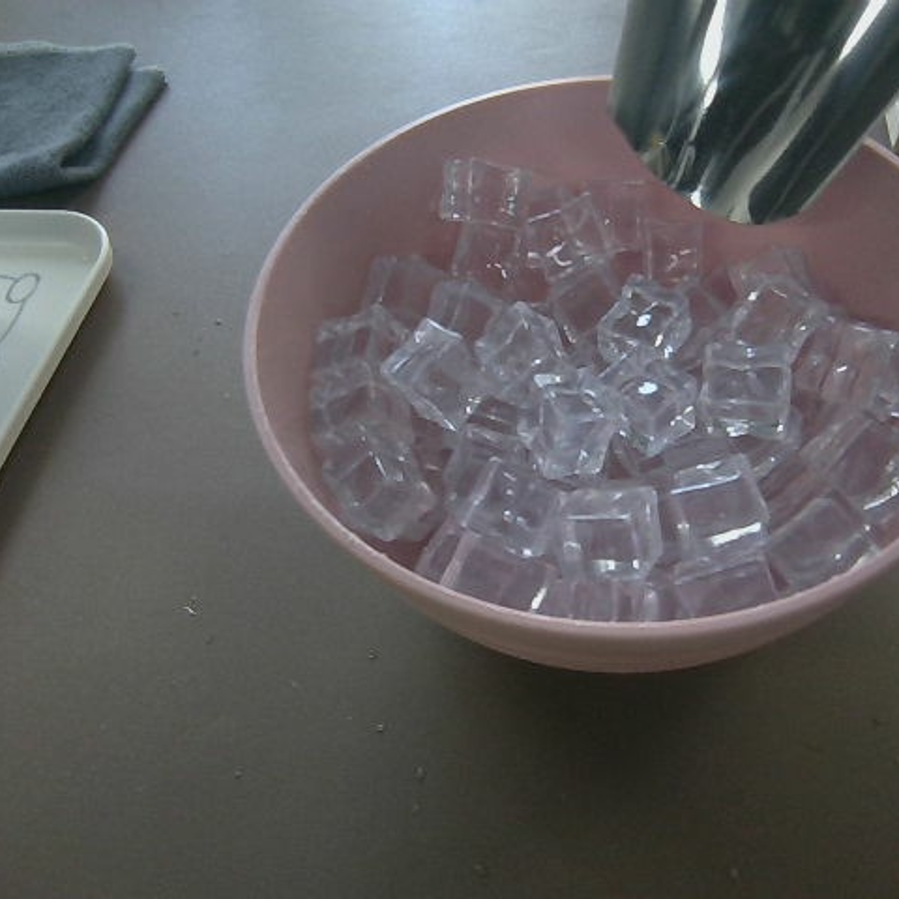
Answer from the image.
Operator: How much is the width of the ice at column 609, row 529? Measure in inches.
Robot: It measures about 1.0 inches.
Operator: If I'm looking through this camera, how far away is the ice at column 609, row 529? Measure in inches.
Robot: 8.9 inches or so.
